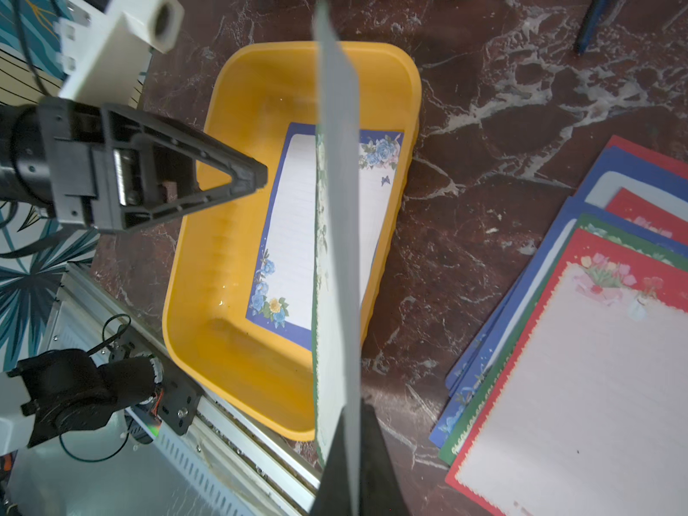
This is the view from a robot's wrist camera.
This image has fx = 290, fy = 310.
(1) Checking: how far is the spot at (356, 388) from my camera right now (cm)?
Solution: 8.2
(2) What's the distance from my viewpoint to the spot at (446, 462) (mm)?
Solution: 282
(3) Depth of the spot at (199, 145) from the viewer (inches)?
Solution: 6.9
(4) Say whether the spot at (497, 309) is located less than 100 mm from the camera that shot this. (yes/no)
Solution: no
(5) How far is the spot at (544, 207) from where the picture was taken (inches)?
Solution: 10.2
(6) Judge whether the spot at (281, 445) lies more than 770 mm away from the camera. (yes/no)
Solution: no
